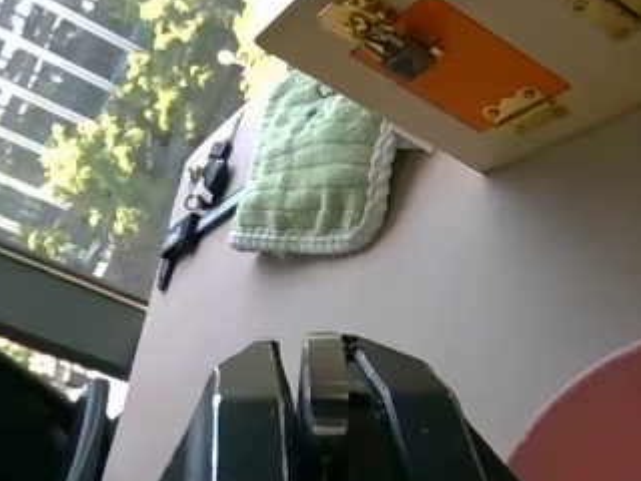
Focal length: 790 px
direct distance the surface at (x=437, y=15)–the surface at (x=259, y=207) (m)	0.254
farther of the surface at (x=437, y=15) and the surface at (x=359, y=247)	surface at (x=359, y=247)
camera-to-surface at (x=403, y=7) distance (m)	0.283
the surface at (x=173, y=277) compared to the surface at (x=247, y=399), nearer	surface at (x=247, y=399)
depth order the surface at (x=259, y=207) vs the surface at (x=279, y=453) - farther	surface at (x=259, y=207)
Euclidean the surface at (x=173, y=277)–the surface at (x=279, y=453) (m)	0.671
